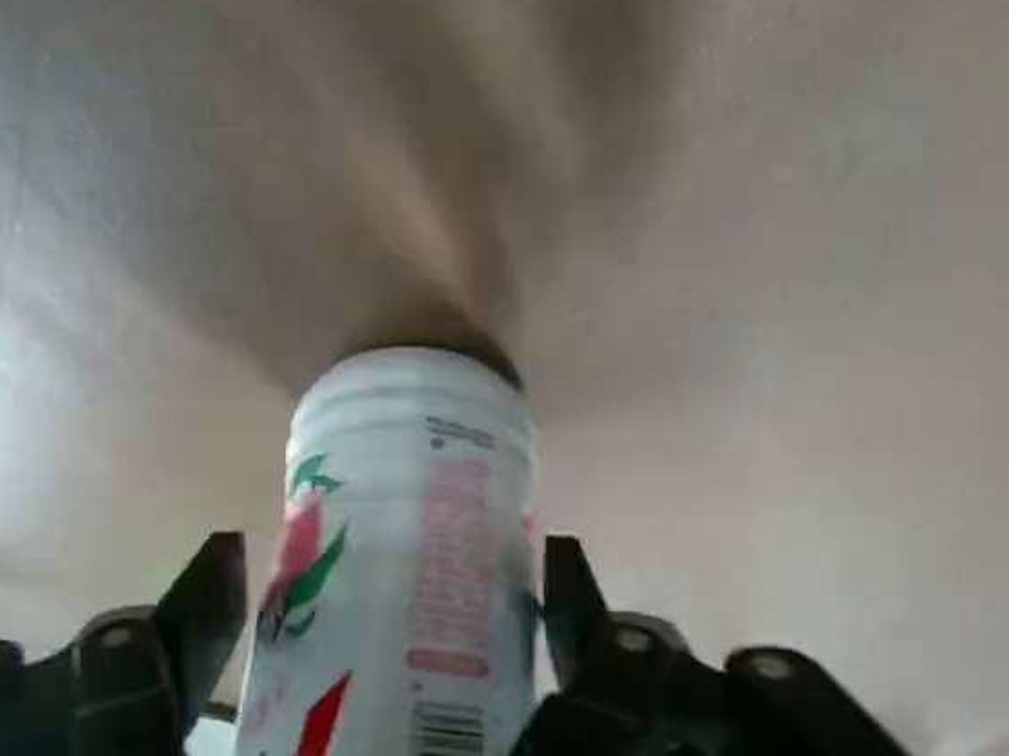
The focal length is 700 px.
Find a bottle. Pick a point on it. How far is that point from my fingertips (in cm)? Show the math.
Where the fingertips would meet: pixel (396, 559), depth ≈ 15.6 cm
Bottle: pixel (396, 619), depth ≈ 12.7 cm
Forward = object depth − fingertip depth = 12.7 − 15.6 = -2.9 cm
Right of the fingertips ≈ 0.2 cm
Down from the fingertips ≈ 0.1 cm
Total distance = √(forward² + right² + down²) = √((-2.9)² + 0.2² + 0.1²) = 2.9 cm
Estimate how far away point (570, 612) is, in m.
0.114
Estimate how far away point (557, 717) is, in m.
0.079
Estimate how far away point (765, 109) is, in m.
0.117
